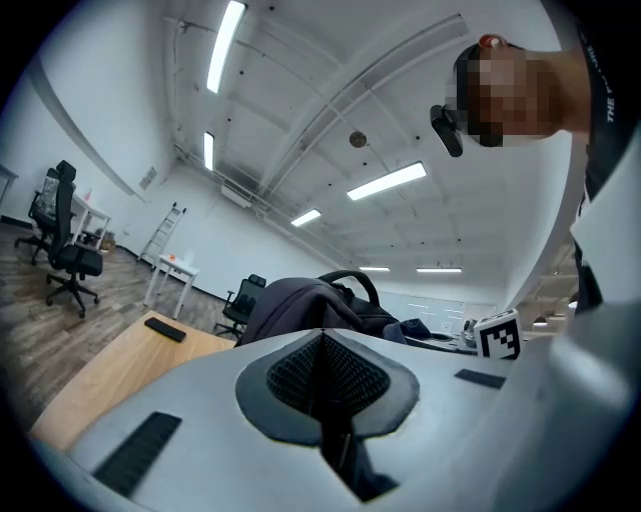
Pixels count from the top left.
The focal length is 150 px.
As seen in the photo, which lies farther from the camera: the surface at [284, 210] or the surface at [445, 162]?

The surface at [284, 210]

Range to the surface at [182, 284]?

316 cm

Does the surface at [388, 304] lie farther from the camera than the surface at [350, 257]? (yes/no)

No

How far off is the surface at [326, 127] from whoever took this picture?

194 cm

Find the depth of the surface at [374, 211].

378 cm

How far is the surface at [388, 304] to the surface at [182, 284]?

662 cm

